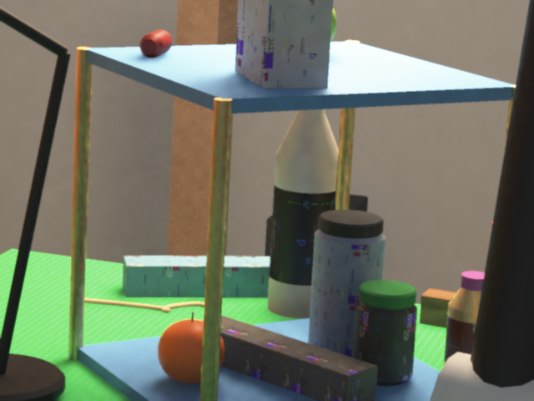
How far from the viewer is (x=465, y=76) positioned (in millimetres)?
1653

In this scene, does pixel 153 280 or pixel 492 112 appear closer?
pixel 153 280

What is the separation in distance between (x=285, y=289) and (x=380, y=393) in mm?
300

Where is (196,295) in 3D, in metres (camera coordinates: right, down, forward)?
(-0.085, 0.114, 2.012)

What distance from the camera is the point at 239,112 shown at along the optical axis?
4.791 ft

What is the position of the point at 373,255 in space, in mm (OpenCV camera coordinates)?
(111, 57, 1743)

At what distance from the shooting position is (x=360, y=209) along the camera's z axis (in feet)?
11.512

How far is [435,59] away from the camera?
198.03 inches

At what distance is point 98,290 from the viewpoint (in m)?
2.021

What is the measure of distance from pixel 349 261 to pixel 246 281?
0.306m

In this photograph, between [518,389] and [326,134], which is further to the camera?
[326,134]

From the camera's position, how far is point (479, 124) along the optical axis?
16.644 feet

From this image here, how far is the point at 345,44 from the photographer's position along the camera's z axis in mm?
1830

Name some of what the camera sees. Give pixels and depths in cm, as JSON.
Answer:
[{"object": "plug", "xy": [155, 43], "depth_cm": 164.6}]

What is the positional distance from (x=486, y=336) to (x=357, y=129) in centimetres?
375.3

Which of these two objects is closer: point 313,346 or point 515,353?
point 515,353

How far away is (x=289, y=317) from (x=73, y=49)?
3.199 metres

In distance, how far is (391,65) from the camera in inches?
66.82
